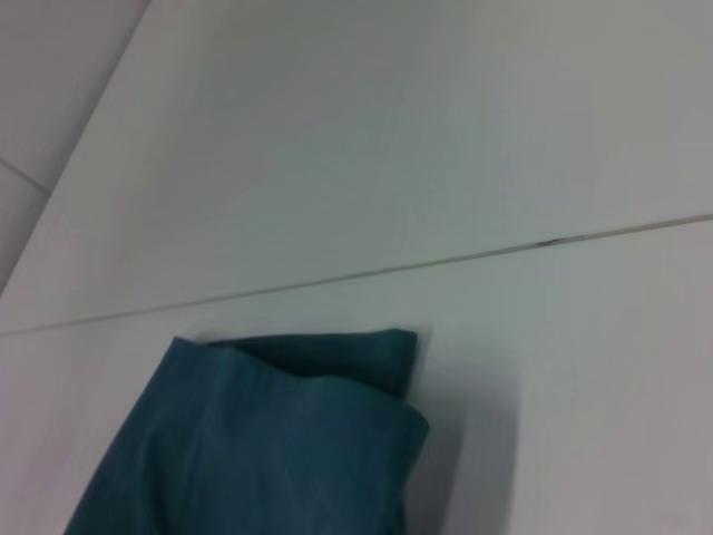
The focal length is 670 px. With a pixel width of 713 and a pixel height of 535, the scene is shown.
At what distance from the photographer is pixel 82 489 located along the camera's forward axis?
1.706 feet

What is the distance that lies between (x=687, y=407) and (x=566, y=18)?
0.299 meters

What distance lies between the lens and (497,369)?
14.21 inches

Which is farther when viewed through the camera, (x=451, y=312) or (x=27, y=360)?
(x=27, y=360)

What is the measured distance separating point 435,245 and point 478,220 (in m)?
0.032

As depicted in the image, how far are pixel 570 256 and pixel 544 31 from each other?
199 millimetres

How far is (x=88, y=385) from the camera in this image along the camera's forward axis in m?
0.593

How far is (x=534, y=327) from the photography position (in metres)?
0.361

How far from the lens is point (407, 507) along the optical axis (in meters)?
0.350

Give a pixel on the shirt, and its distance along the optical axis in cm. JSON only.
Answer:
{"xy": [257, 447], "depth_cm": 37.8}

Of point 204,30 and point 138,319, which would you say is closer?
point 138,319

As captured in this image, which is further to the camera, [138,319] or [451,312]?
[138,319]

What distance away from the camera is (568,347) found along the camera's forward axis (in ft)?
1.126

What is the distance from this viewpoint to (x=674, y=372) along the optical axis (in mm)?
306

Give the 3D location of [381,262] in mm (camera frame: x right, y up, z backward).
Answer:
(13, 6, -457)

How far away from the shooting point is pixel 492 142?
0.454 m

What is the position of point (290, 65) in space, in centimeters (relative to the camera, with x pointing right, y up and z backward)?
(-7.4, 20.9, -68.8)

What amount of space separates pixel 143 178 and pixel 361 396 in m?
0.507
